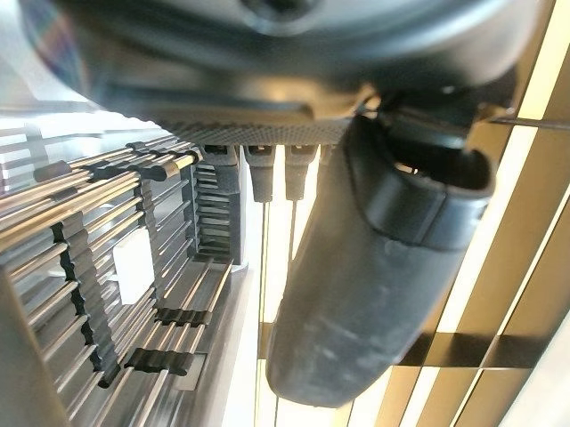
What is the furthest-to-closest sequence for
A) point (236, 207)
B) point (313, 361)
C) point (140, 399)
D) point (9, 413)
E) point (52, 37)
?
point (236, 207), point (140, 399), point (9, 413), point (313, 361), point (52, 37)

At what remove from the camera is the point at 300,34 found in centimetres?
4.2

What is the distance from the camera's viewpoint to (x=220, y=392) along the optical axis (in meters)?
0.287

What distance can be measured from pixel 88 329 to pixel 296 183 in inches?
8.39

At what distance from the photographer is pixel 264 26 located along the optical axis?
0.135 ft

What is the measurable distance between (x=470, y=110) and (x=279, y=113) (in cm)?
3.8

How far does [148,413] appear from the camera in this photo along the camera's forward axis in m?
0.240

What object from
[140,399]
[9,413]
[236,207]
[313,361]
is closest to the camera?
[313,361]

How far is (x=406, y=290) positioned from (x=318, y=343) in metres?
0.024

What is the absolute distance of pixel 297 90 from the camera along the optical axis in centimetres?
5.2

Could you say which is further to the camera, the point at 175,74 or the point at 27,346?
the point at 27,346

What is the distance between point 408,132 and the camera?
2.07 inches

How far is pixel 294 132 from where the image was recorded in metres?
0.072

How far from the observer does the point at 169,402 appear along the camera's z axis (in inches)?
10.20

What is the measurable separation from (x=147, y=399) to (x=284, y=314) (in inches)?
10.40

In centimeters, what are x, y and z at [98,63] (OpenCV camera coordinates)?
(-3.4, -2.8, 4.6)

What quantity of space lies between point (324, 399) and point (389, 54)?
79 mm

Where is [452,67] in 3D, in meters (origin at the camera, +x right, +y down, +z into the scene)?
(0.027, -0.027, 0.047)

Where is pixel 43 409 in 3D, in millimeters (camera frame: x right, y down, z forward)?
(-94, 68, 98)

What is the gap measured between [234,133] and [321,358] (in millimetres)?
61

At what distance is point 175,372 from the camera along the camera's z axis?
266mm

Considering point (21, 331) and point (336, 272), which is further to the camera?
point (21, 331)

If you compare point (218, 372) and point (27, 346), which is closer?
point (27, 346)
